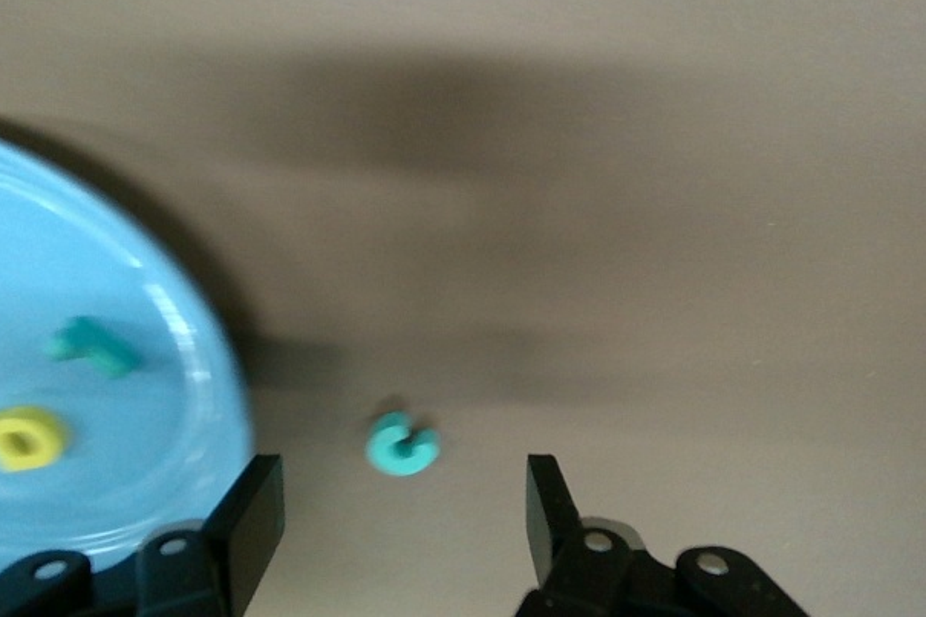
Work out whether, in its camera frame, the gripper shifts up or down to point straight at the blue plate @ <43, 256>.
up
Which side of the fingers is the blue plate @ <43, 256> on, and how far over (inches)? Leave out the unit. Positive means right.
-4.7
